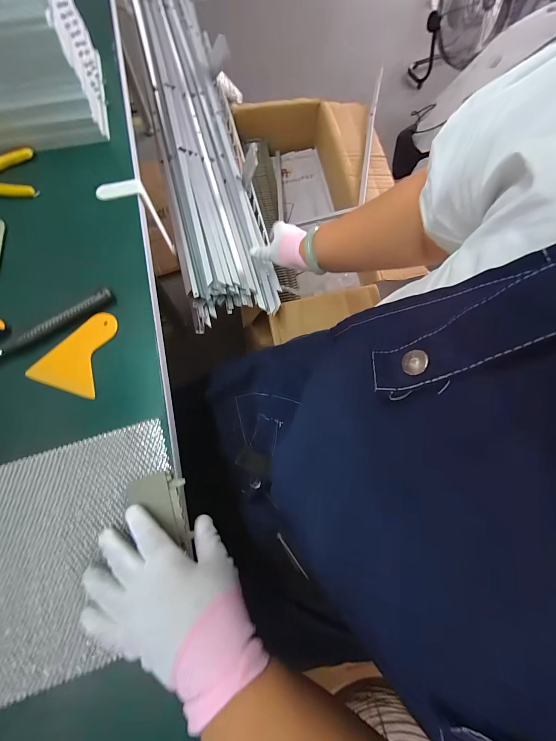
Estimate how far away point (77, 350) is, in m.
0.34
